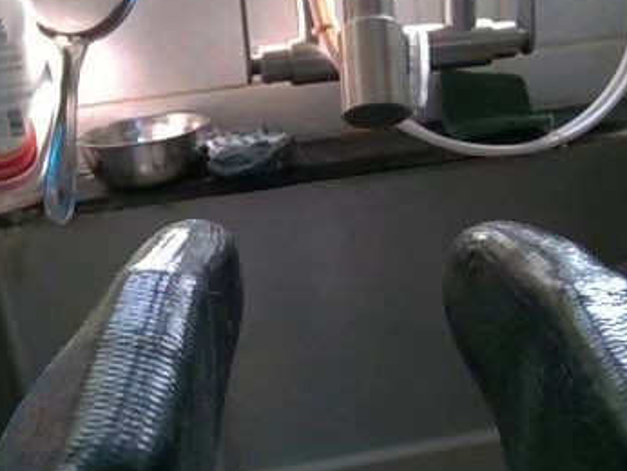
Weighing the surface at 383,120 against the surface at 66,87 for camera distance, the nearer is the surface at 383,120.
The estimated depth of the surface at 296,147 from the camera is 44cm.
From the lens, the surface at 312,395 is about 48cm away.
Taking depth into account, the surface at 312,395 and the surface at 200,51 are 23cm apart.
